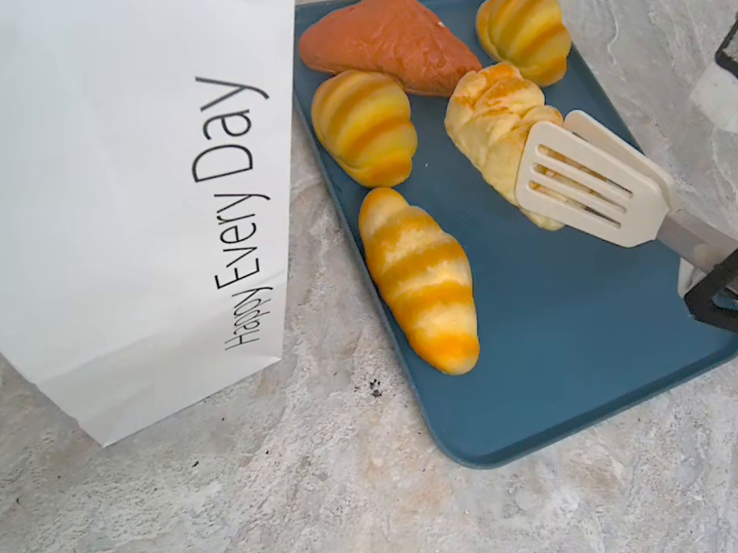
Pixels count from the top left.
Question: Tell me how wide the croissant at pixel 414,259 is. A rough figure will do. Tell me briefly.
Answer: About 0.06 m, judging by the image.

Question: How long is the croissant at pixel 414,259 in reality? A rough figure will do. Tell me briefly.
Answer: Roughly 0.13 m at its longest.

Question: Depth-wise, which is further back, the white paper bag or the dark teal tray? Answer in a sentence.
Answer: I'd go with the dark teal tray.

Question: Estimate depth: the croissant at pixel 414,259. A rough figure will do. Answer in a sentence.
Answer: That's 0.38 m.

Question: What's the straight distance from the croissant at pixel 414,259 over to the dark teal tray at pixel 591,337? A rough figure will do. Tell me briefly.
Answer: Around 0.15 m.

